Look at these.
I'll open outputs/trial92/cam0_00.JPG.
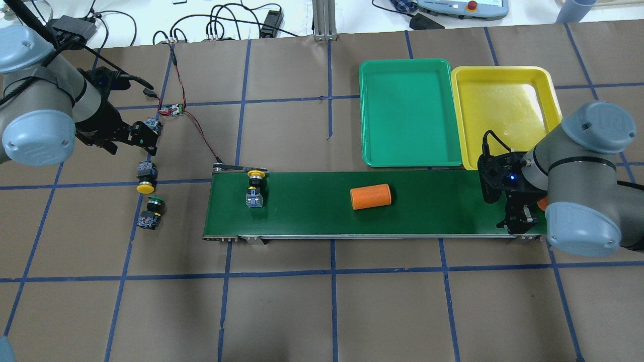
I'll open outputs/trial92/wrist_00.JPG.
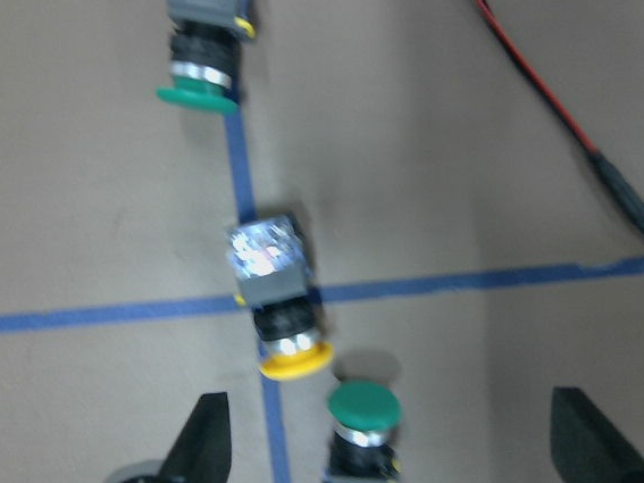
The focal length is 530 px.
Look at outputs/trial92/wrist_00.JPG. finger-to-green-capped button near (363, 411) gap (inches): 4.4
